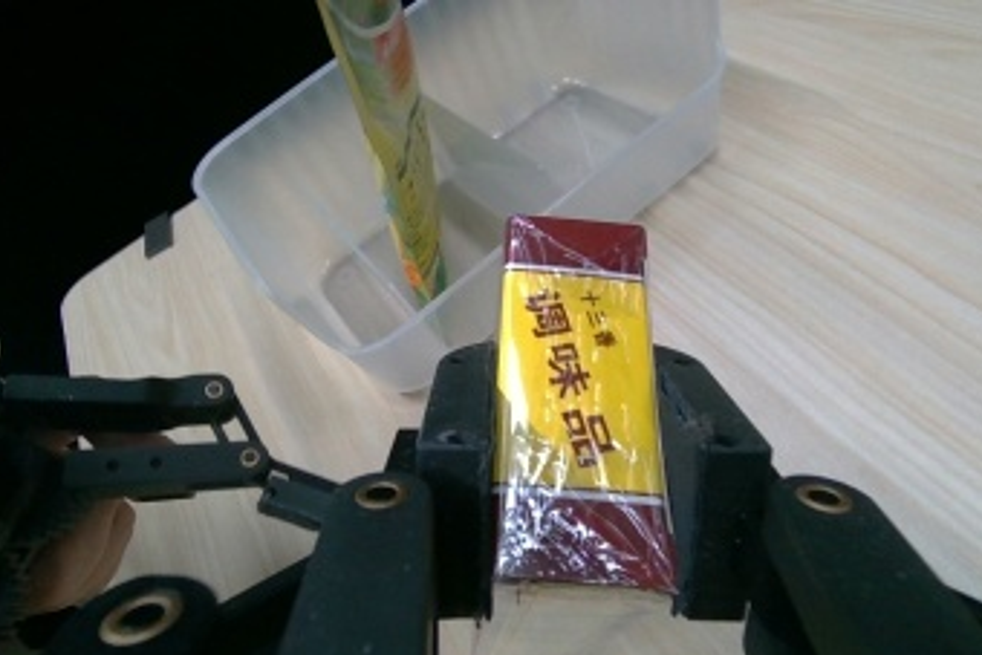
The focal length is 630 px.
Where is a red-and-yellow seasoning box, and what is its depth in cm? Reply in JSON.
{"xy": [581, 494], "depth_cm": 7.6}
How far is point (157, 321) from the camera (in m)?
0.407
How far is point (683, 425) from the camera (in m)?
0.078
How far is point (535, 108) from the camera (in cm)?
39.7
